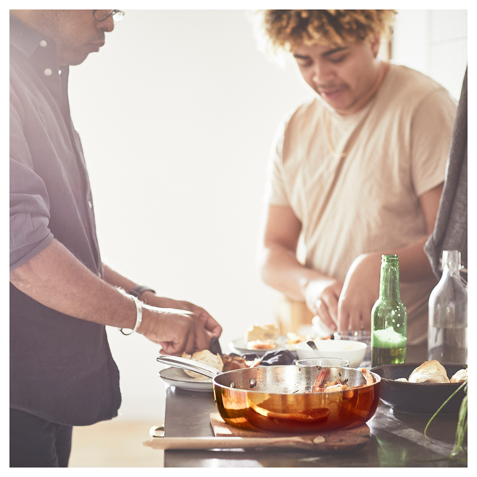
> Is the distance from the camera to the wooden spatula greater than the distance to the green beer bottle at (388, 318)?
no
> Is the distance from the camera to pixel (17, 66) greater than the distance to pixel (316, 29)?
no
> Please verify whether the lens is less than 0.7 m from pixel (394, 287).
no
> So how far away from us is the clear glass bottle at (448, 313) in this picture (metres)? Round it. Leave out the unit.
1.4
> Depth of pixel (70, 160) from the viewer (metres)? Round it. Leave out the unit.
1.5
